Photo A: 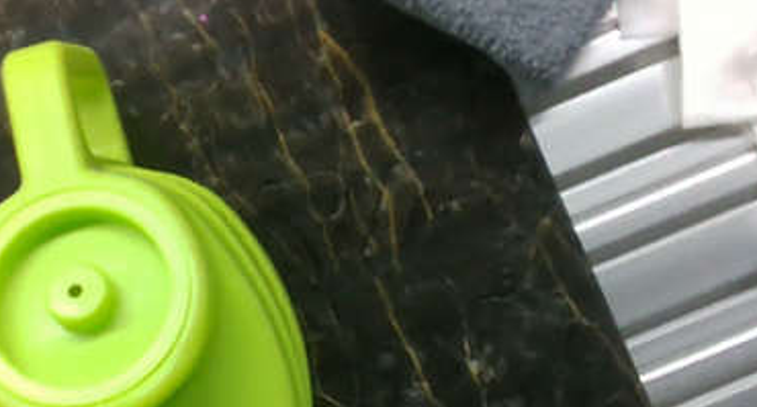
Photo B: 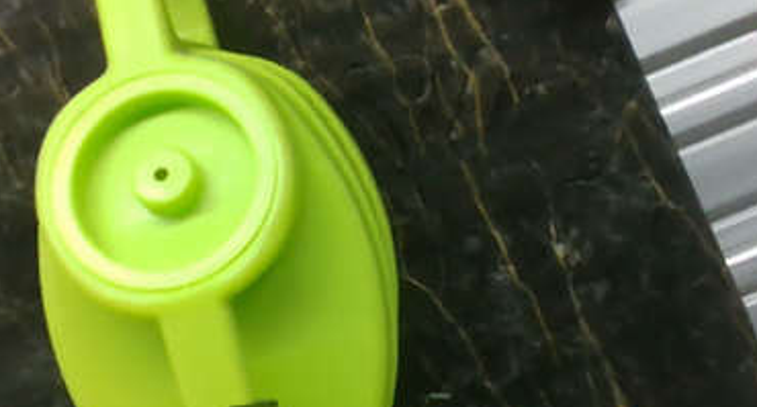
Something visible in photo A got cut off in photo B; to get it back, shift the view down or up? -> up
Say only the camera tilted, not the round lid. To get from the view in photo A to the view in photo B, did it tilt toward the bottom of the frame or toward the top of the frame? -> toward the bottom of the frame
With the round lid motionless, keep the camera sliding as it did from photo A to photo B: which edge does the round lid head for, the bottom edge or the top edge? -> the top edge
